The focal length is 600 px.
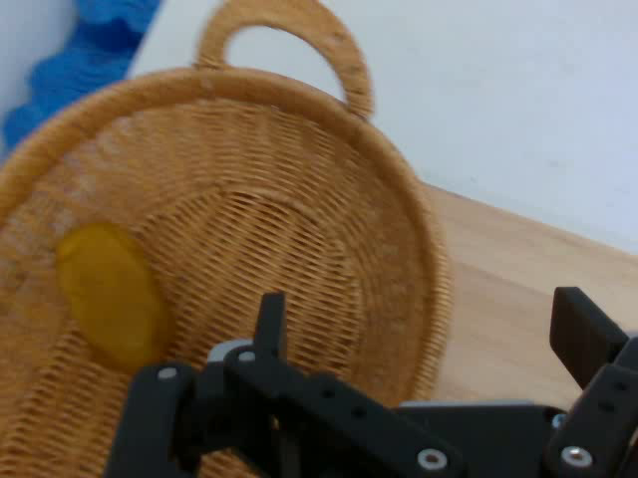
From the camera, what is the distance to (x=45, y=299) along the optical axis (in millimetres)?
375

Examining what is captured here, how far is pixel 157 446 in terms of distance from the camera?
0.105m

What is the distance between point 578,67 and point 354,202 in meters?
0.199

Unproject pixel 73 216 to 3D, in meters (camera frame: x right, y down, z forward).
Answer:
(-0.155, -0.014, 0.382)

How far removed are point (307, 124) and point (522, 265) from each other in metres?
0.158

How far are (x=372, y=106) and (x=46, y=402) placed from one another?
0.841ft

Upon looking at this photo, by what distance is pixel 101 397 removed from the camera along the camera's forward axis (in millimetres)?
359

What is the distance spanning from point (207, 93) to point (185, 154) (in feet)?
0.176

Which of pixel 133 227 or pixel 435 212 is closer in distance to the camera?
pixel 435 212

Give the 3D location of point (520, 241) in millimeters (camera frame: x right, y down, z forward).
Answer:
(126, 2, 380)

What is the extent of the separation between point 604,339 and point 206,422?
0.096m

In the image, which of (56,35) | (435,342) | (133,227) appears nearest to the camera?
(435,342)

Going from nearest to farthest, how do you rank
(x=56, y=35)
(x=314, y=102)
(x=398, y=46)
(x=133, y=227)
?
1. (x=314, y=102)
2. (x=133, y=227)
3. (x=398, y=46)
4. (x=56, y=35)

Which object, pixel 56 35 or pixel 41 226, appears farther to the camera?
pixel 56 35

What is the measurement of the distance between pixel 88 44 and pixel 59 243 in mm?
282

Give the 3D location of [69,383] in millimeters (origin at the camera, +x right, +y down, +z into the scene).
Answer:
(-149, 87, 363)

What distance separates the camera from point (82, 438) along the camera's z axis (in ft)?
1.152

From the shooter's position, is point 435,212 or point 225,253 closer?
point 435,212

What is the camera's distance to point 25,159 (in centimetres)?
34.4

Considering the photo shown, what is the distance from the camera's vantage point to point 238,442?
0.136 meters

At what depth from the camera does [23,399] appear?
1.182 ft

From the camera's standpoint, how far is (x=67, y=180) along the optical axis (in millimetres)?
371

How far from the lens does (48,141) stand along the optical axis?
0.346 m
